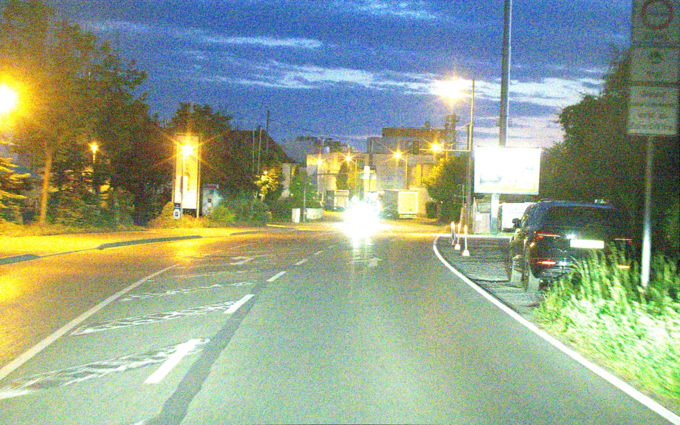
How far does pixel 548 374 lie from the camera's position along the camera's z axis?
10780mm

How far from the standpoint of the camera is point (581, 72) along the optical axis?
14363 mm

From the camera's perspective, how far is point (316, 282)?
72.4 feet

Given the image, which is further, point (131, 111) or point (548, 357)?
point (131, 111)

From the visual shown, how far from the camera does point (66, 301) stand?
56.5ft

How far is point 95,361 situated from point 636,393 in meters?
4.80

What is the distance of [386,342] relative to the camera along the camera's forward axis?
13.0 meters

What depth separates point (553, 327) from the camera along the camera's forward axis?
14.5 metres

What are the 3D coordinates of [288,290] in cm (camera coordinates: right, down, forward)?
(-82, 135, 2003)

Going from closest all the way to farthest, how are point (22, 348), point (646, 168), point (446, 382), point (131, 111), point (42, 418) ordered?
point (42, 418) < point (446, 382) < point (22, 348) < point (646, 168) < point (131, 111)

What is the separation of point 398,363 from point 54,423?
401 cm

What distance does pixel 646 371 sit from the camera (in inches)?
398

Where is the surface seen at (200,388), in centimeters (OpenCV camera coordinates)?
(-108, 142, 960)

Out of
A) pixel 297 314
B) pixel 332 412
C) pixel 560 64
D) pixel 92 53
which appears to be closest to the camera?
pixel 332 412

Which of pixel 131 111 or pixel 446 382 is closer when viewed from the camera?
pixel 446 382

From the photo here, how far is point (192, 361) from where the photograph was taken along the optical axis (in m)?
11.3

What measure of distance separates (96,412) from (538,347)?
226 inches

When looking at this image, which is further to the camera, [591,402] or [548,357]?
[548,357]

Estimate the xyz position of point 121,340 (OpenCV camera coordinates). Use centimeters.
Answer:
(-226, 138, 1271)

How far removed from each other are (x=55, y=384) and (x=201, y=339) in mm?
3578

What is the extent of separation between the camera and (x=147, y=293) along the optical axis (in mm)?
18846

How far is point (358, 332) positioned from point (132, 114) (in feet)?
115

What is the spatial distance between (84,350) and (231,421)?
3978mm
